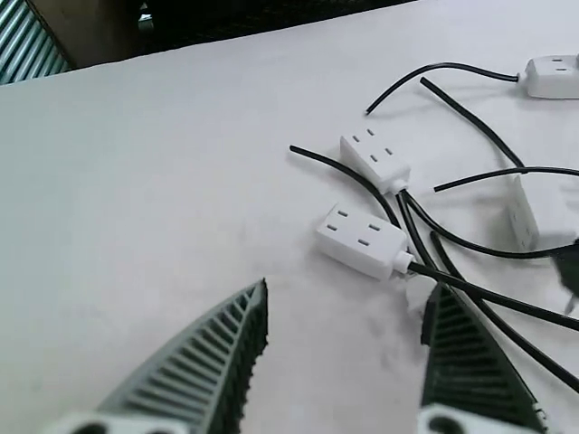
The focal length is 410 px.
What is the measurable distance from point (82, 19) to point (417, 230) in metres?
1.107

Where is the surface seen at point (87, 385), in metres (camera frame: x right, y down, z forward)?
(-0.114, 0.094, 0.229)

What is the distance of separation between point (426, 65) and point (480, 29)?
90mm

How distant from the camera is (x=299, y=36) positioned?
43.2cm

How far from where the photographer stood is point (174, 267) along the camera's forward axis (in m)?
0.270

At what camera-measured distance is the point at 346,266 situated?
0.819ft

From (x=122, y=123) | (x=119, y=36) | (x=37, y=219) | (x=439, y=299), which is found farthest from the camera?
(x=119, y=36)

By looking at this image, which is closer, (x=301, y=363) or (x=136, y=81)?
(x=301, y=363)

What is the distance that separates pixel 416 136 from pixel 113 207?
238 millimetres

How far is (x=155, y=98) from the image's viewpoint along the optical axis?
40.5 centimetres

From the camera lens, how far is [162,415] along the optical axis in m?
0.080

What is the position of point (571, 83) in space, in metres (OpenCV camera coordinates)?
(0.207, -0.098, 0.300)

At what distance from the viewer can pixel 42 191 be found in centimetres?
34.3

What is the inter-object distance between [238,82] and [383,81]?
138 mm

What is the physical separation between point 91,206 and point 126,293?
0.312 feet

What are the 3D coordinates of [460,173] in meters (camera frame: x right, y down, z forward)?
(0.117, -0.030, 0.281)

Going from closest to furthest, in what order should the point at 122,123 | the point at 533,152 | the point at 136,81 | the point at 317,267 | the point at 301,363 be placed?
the point at 301,363, the point at 317,267, the point at 533,152, the point at 122,123, the point at 136,81

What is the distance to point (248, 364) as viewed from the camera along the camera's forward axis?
104mm

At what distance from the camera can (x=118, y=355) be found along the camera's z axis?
0.237 meters

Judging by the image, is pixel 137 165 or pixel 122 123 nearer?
pixel 137 165

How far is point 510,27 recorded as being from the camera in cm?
38.2
